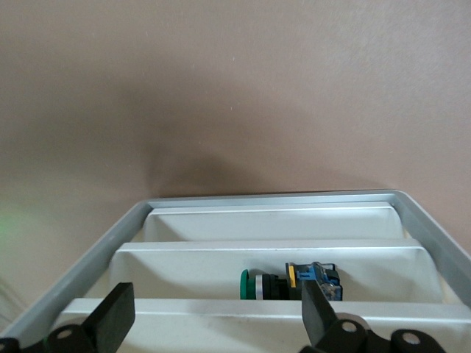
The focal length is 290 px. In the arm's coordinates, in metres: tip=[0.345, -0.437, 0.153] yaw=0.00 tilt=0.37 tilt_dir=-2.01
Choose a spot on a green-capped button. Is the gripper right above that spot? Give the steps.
Green-capped button: at (288, 282)
Going straight down, the gripper lands at: (251, 176)
Error right in the picture ≈ 0.040 m
Error up in the picture ≈ -0.037 m
Picture right, in the arm's axes = (cos(yaw), sin(yaw)) = (cos(0.00), sin(0.00)) = (1.000, 0.000)
Picture up, in the arm's axes = (-sin(yaw), cos(yaw)) = (0.000, 1.000)
Move = error right · picture right + error up · picture up = 0.040 · (1.000, 0.000) + (-0.037) · (0.000, 1.000) = (0.040, -0.037) m
New position = tip + move = (0.345, -0.437) + (0.040, -0.037) = (0.385, -0.474) m
Distance to move = √(0.040² + (-0.037)²) = 0.054 m
Lined up (within 0.02 m)? 0.054 ≥ 0.02, so no
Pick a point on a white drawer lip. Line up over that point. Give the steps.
White drawer lip: at (221, 312)
Going straight down, the gripper lands at: (251, 176)
Error right in the picture ≈ -0.001 m
Error up in the picture ≈ -0.023 m
Picture right, in the arm's axes = (cos(yaw), sin(yaw)) = (cos(0.00), sin(0.00)) = (1.000, 0.000)
Picture up, in the arm's axes = (-sin(yaw), cos(yaw)) = (0.000, 1.000)
Move = error right · picture right + error up · picture up = -0.001 · (1.000, 0.000) + (-0.023) · (0.000, 1.000) = (-0.001, -0.023) m
New position = tip + move = (0.345, -0.437) + (-0.001, -0.023) = (0.344, -0.460) m
Distance to move = √((-0.001)² + (-0.023)²) = 0.023 m
Lined up before the move (within 0.02 m)? 0.023 ≥ 0.02, so no
